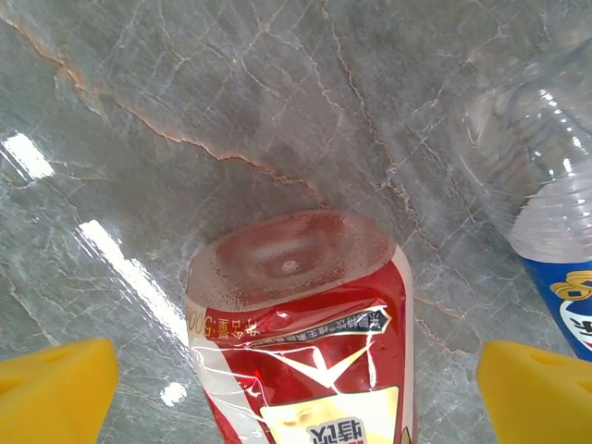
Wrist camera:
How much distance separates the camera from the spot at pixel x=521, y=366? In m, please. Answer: Around 0.076 m.
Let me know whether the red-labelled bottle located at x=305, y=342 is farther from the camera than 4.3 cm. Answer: Yes.
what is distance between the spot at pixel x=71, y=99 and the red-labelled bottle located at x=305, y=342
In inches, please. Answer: Around 4.3 in.
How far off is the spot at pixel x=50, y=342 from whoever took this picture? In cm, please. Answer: Around 14.4 cm.
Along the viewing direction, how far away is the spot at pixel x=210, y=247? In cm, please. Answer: Around 14.3 cm.
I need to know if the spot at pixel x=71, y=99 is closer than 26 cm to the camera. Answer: Yes.
